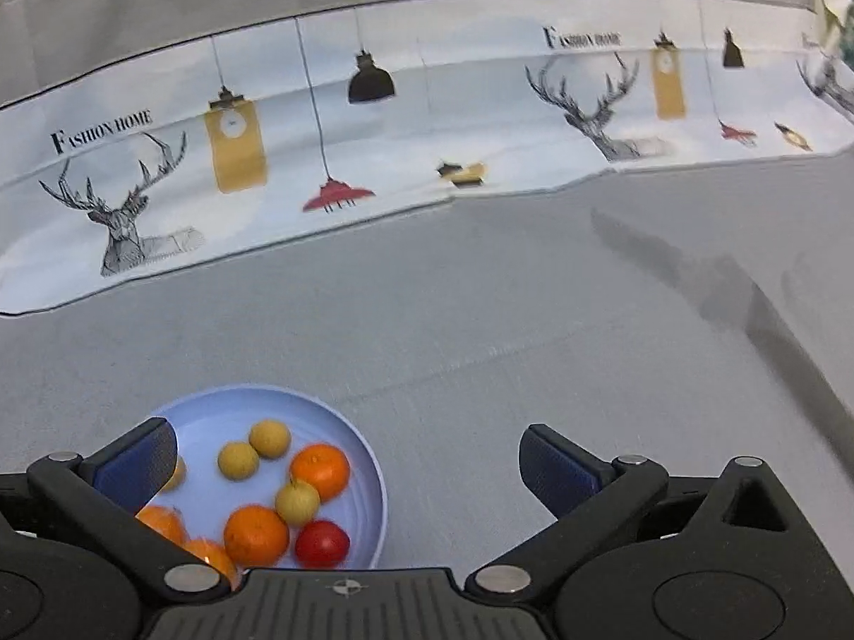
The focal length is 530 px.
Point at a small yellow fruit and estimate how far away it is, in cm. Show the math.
Position in the image: (296, 502)
Edges: (282, 487), (313, 518)
Span in pixels = sqrt((313 - 282)^2 + (518 - 487)^2) = 44 px
Actual span ≈ 2.5 cm
Depth = focal length * actual span / span in pixels = 530 * 2.5 / 44 = 30.1 cm
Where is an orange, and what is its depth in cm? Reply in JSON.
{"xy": [257, 537], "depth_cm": 27.4}
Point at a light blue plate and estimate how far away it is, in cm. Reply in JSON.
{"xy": [210, 419], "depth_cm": 36.8}
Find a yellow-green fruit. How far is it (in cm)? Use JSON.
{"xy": [269, 435], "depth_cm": 33.8}
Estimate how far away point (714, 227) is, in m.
0.452
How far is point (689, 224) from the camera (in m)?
0.460
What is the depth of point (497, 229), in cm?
50.1
